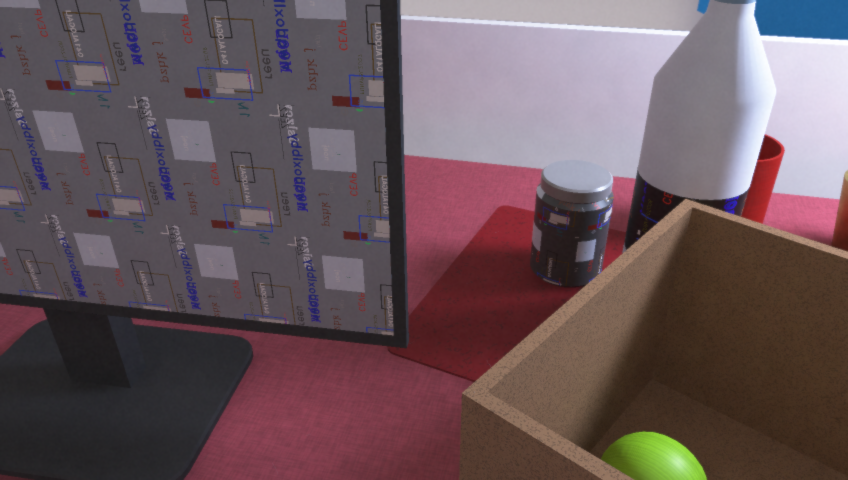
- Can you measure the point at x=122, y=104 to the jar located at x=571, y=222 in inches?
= 15.9
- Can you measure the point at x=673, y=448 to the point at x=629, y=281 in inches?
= 4.2
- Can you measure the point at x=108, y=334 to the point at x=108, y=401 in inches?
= 2.4
